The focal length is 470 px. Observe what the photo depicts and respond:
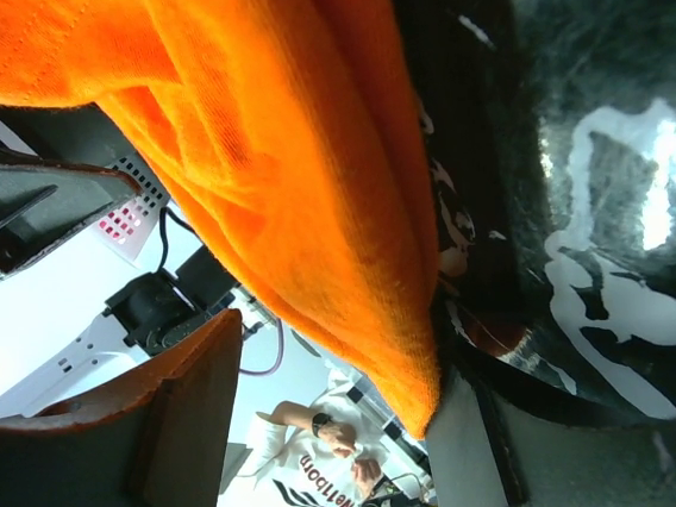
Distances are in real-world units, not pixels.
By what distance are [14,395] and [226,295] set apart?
0.765 feet

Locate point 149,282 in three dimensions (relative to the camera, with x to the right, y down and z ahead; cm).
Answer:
(-21.1, 3.3, 51.4)

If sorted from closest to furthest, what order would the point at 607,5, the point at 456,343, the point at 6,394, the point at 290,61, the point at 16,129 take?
1. the point at 607,5
2. the point at 290,61
3. the point at 456,343
4. the point at 16,129
5. the point at 6,394

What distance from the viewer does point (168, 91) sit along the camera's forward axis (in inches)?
3.86

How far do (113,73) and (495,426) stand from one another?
102 millimetres

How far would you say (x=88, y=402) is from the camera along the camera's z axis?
0.08 m

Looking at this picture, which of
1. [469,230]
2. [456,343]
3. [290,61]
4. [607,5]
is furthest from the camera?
[456,343]

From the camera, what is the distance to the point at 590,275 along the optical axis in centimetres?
6.6

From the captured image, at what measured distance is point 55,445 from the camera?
48 millimetres

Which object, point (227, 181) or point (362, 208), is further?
point (227, 181)

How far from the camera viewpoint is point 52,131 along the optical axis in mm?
266

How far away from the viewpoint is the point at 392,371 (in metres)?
0.11

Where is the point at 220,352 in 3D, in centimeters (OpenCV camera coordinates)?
(-3.0, 2.6, 11.9)

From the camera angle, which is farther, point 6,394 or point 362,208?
point 6,394

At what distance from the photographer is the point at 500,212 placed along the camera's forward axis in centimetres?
7.1

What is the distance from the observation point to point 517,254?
7.7cm

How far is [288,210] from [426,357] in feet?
0.14

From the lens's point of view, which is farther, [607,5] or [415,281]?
[415,281]

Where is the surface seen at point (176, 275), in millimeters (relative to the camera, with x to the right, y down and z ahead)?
(-190, 26, 543)

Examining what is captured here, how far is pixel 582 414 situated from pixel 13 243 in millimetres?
261

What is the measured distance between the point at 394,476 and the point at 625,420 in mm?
1114

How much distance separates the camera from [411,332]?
3.63 inches

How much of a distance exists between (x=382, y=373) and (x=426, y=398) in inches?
0.46
